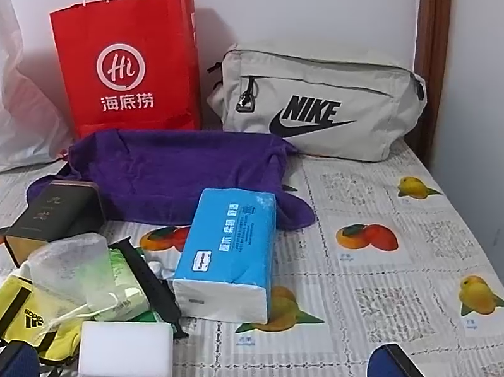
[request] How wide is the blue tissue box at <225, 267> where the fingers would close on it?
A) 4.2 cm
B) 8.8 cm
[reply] B
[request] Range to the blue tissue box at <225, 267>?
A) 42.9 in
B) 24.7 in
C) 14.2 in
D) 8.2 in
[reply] C
